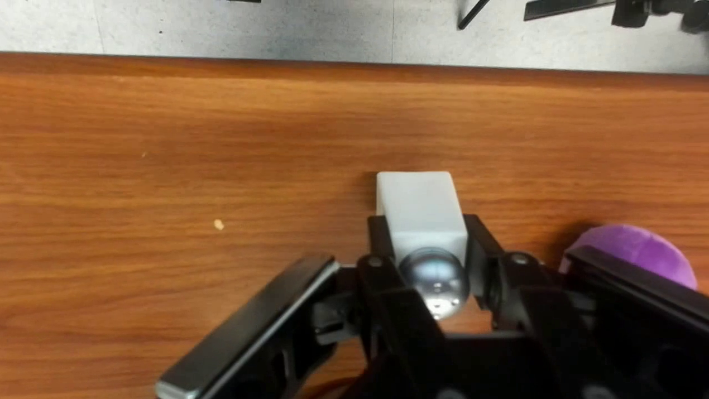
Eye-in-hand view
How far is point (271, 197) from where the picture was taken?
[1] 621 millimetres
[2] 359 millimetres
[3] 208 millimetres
3
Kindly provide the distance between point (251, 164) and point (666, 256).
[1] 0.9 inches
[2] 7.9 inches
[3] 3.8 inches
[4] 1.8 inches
2
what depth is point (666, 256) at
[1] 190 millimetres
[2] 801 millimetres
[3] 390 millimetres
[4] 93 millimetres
1
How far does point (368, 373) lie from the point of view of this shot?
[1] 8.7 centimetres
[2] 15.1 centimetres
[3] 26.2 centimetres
1
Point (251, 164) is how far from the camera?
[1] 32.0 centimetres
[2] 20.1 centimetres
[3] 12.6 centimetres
2
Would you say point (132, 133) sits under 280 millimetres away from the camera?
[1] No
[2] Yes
2
